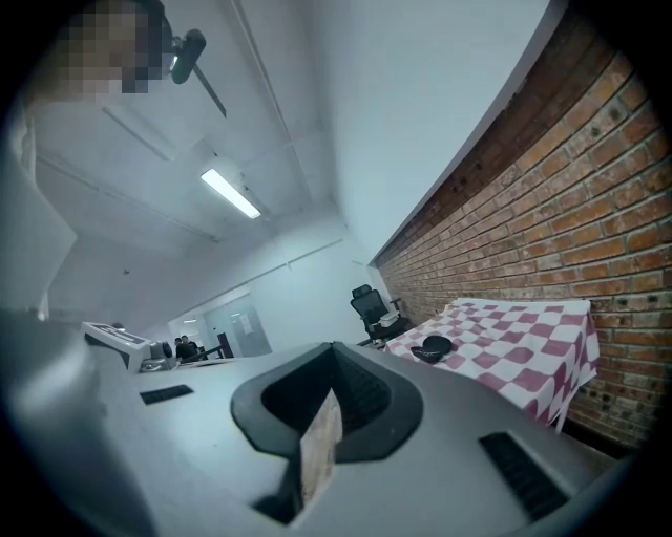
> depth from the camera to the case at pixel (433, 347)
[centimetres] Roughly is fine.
59 centimetres or so.
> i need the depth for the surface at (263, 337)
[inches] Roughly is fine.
128 inches, roughly.
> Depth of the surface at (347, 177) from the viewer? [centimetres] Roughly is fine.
Maybe 181 centimetres.
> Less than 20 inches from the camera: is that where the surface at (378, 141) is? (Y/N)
N
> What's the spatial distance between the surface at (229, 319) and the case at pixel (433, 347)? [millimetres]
Close to 4190 millimetres.
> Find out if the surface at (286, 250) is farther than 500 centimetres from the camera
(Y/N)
N
